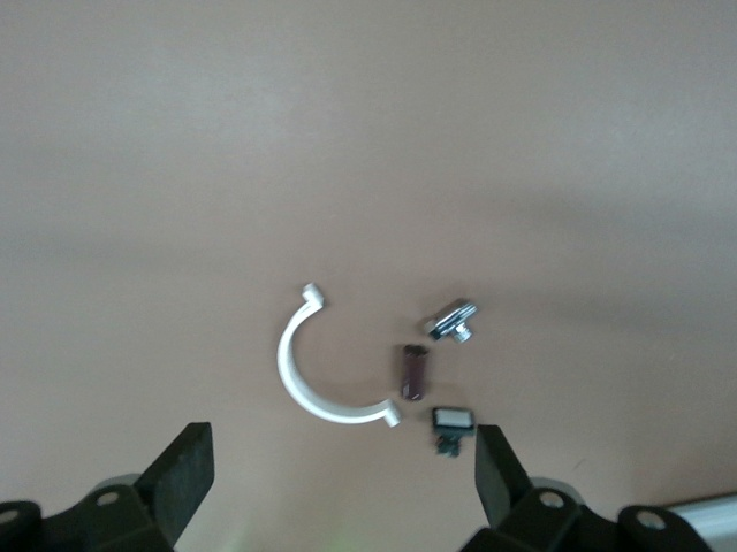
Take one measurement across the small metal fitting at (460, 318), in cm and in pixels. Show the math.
Real size ≈ 5.8 cm
Edge pixels: (435, 339), (476, 307)
Apparent size = sqrt((476 - 435)^2 + (339 - 307)^2) = 52 px
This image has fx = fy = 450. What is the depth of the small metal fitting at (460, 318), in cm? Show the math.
Depth = focal length * real size / apparent size = 450 * 5.8 / 52 = 50.2 cm
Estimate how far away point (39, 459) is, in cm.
61.5
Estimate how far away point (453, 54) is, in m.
0.44
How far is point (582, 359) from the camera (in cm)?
52.6
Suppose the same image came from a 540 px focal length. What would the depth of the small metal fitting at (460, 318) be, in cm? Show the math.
Depth = focal length * real size / apparent size = 540 * 5.8 / 52 = 60.2 cm
